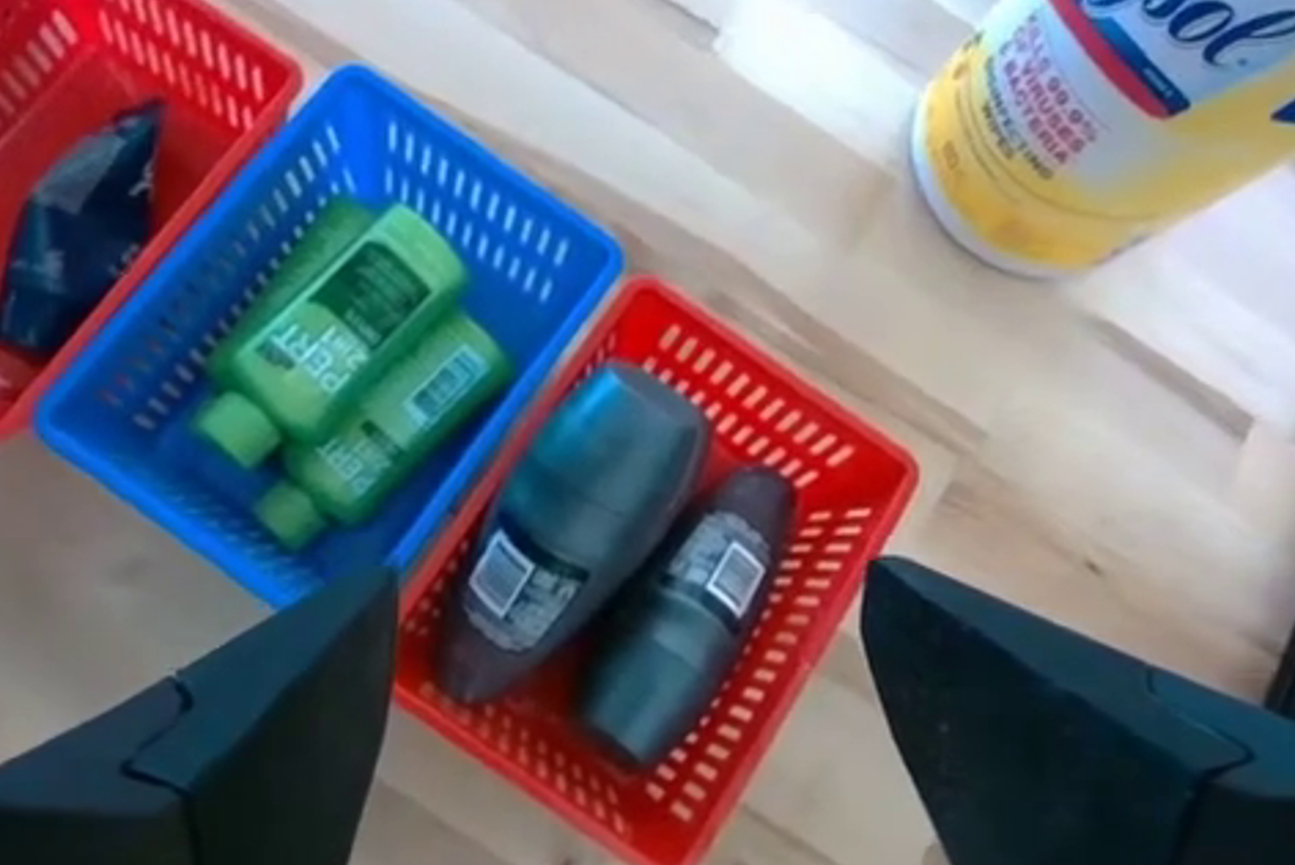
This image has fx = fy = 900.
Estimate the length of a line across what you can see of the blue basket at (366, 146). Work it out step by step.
Physical span: about 15.2 cm
Opposite edges: (188, 542), (474, 142)
Apparent span = sqrt((474 - 188)^2 + (542 - 142)^2) = 492 px
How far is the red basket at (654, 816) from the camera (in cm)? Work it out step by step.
Physical span: about 15.1 cm
Opposite edges: (514, 781), (792, 375)
Apparent span = sqrt((792 - 514)^2 + (781 - 375)^2) = 492 px
Distance = focal length * physical span / apparent span = 900 * 15.1 / 492 = 27.6 cm
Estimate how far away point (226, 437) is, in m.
0.269
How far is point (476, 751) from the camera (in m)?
0.254
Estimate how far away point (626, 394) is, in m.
0.245
